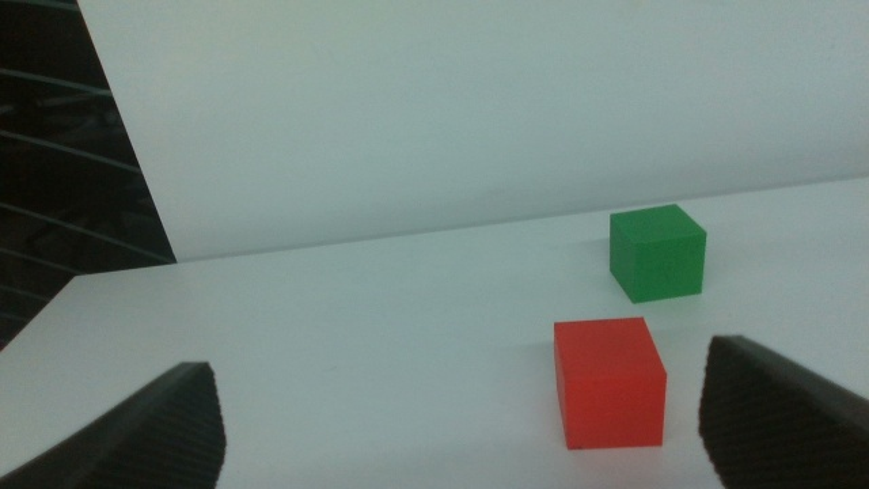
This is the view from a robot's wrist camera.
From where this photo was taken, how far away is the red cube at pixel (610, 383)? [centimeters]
It's 30 cm away.

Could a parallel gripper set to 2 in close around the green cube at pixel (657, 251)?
No.

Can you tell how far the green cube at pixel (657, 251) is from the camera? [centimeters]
Close to 42 cm.

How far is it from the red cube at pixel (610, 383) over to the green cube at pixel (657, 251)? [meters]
Close to 0.15 m.

